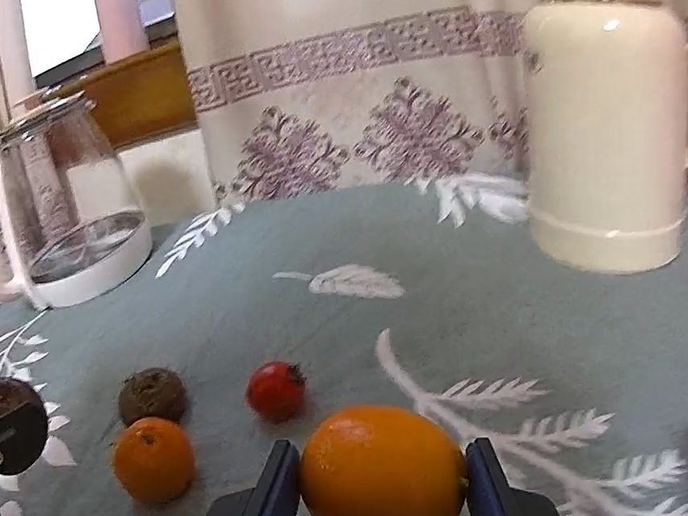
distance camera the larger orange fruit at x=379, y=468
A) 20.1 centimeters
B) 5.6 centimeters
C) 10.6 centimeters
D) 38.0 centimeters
C) 10.6 centimeters
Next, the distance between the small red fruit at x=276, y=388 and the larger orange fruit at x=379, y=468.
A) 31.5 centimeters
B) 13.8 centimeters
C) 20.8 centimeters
B) 13.8 centimeters
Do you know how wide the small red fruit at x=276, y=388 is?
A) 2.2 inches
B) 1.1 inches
B) 1.1 inches
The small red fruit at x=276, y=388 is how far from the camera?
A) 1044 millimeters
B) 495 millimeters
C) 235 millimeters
C) 235 millimeters
